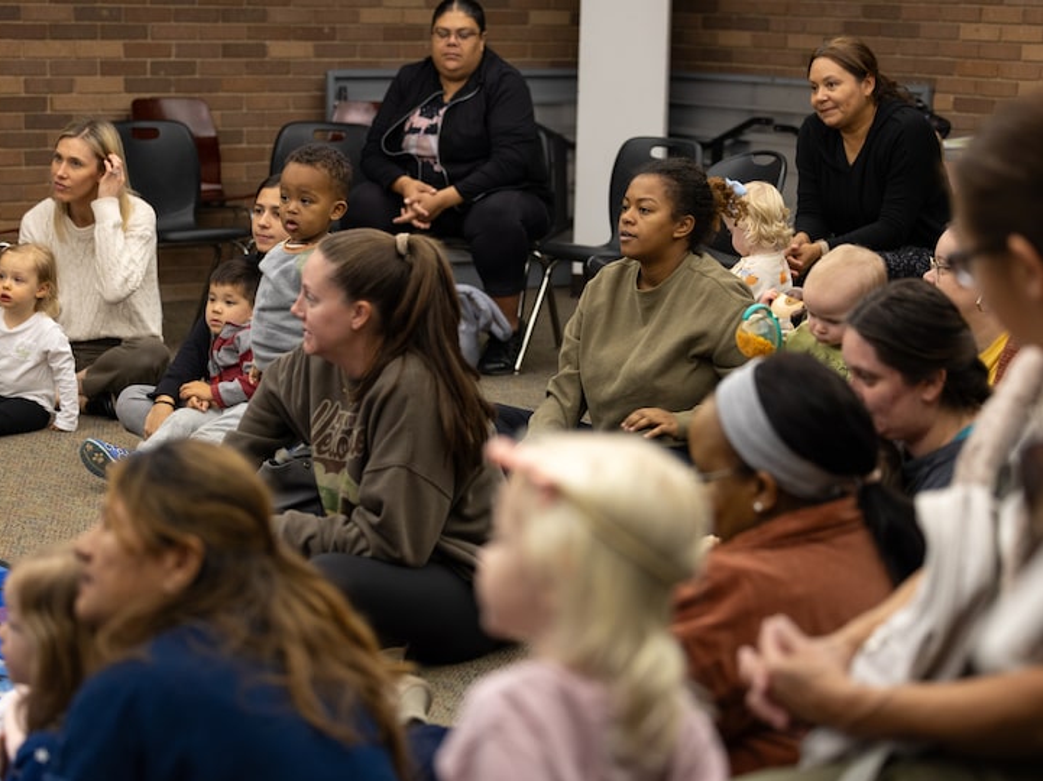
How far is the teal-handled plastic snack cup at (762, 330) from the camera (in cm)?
398.6
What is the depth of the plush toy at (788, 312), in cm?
436.7
